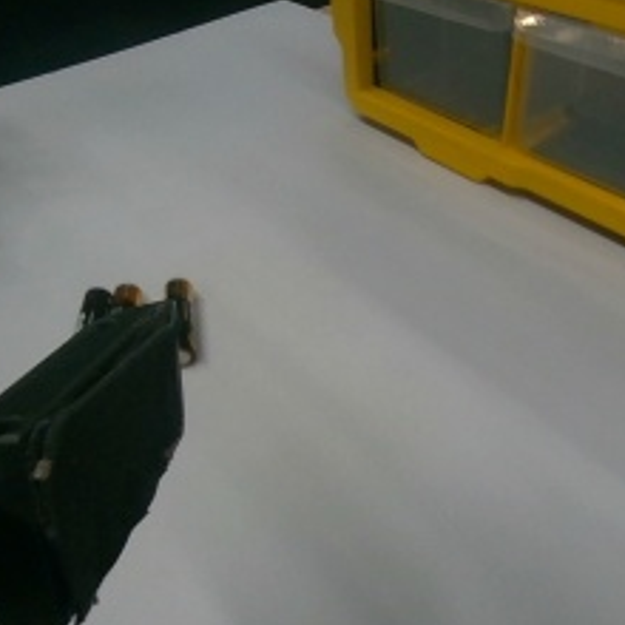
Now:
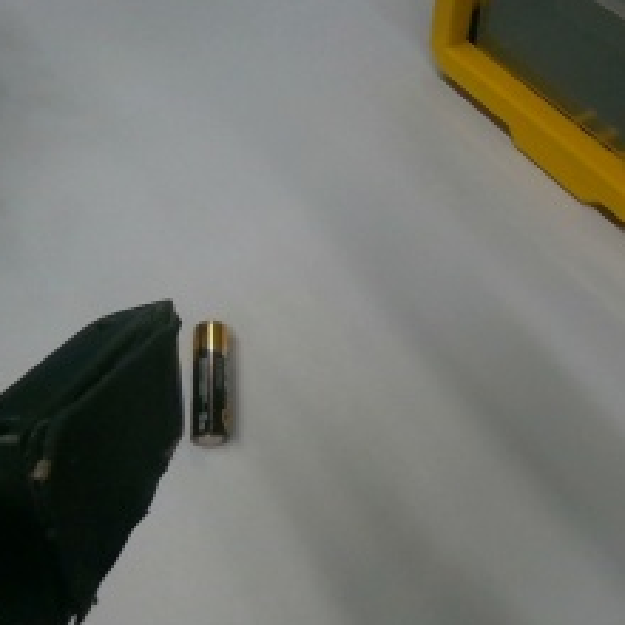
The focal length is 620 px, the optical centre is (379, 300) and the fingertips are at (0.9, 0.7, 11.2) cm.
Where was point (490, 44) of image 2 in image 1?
[393, 86]
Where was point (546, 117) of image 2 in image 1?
[441, 124]
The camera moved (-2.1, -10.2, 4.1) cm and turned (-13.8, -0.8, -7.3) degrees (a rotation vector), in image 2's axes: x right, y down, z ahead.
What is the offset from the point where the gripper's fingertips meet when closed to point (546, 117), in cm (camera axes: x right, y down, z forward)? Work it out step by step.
Match in image 1: (441, 124)
Lens distortion: small
Without the rotation = (441, 124) rotated by (13.8, 0.8, 7.3) degrees = (491, -42)
Shift in y = -42 - 117 = -159 px
Pixels from centre = -42 - 300 = -342 px
Depth = (focal length * move down - pixels from centre * move ahead) / shift = (620 * (-10.2) - (-342) * 4.1) / (-159) = (-6324 - (-1402.2)) / (-159) = -4921.8 / (-159) = 31.0 cm
Right of the camera = (x - centre x) * depth / focal length = (546 - 379) * 31.0 / 620 = 8.3 cm
Down from the camera = (y - centre y) * depth / focal length = (117 - 300) * 31.0 / 620 = -9.2 cm
Offset = (right, down, depth) - fingertips = (8.3, -9.2, 31.0) - (0.9, 0.7, 11.2) = (7.4, -9.9, 19.8) cm
Would closing now pinch that exact spot? no
